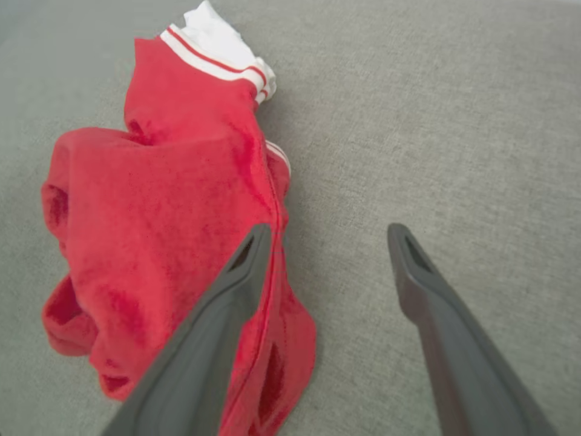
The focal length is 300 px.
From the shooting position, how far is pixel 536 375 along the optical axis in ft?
0.394

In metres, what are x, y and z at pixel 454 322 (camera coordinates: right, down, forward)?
(0.038, 0.024, 0.065)

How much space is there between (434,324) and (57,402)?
24.2 centimetres

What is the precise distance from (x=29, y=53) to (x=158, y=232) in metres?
0.434

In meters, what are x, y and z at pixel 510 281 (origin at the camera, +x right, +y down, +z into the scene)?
(0.109, 0.032, 0.135)

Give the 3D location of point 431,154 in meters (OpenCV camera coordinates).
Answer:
(0.086, -0.039, 0.172)

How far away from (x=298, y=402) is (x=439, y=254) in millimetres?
104

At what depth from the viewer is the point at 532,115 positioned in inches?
6.48

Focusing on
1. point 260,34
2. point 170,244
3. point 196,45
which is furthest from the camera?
point 260,34

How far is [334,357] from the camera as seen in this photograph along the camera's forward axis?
14.9 cm

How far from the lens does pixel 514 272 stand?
0.135 m

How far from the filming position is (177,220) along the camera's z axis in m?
0.119

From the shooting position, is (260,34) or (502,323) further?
(260,34)

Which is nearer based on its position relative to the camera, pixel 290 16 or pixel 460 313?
pixel 460 313

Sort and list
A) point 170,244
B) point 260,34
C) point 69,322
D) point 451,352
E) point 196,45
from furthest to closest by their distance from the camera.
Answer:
point 260,34, point 196,45, point 69,322, point 170,244, point 451,352

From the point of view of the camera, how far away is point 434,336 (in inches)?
2.61

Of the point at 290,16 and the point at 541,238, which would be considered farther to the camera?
the point at 290,16

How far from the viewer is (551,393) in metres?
0.116

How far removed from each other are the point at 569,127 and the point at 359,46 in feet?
0.518

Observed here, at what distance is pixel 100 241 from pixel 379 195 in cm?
13.5

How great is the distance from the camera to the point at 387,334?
14.4cm

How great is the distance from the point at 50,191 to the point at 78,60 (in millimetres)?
253

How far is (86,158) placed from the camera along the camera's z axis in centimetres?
12.6
